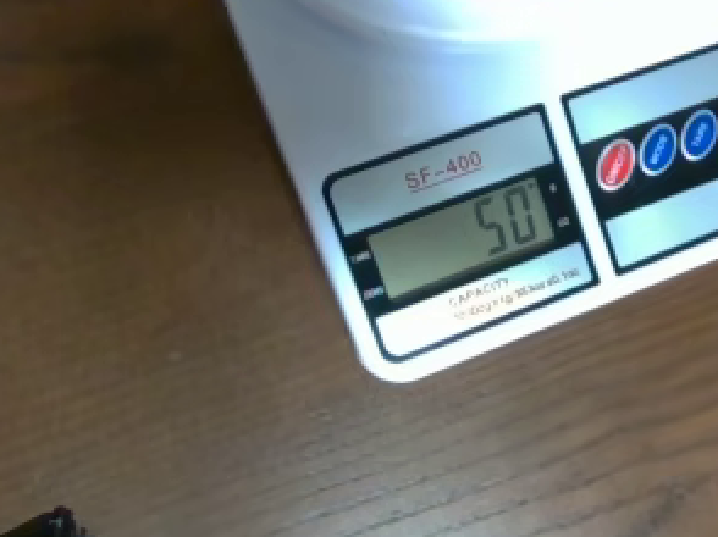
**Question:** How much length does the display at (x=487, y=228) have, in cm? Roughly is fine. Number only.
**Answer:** 5

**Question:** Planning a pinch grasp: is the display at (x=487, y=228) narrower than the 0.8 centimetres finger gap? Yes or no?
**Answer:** no

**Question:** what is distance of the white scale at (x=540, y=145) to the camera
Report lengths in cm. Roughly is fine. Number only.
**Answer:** 23

